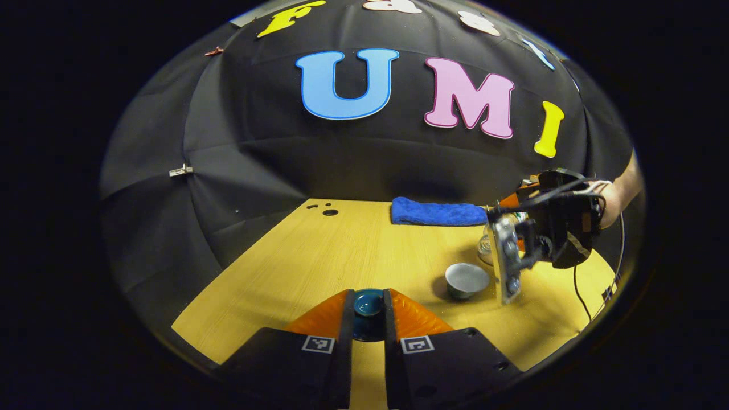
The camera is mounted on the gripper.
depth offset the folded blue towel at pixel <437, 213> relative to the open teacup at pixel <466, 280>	35.9 centimeters
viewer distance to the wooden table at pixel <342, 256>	39.6 centimeters
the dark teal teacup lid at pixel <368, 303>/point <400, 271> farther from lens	Point <400, 271>
